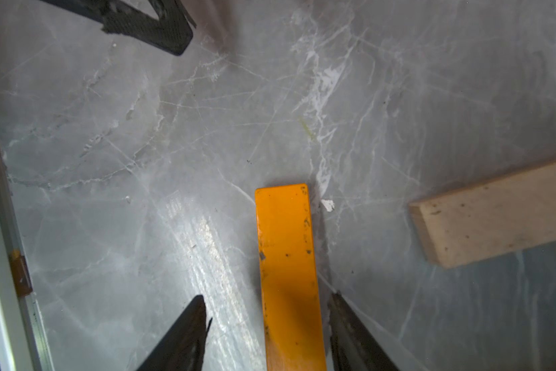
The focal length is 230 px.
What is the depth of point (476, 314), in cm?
11.1
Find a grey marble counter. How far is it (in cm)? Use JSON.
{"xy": [127, 139], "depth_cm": 15.5}
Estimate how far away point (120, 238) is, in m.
0.147
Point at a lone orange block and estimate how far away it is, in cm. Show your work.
Pixel: (286, 261)
Opposite edges: (261, 287), (317, 282)
Size in pixels = √((317 - 261)² + (287 - 282)²) = 56 px
Actual size ≈ 2.8 cm
Depth = focal length × actual size / size in pixels = 230 × 2.8 / 56 = 11.5 cm
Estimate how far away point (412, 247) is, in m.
0.119
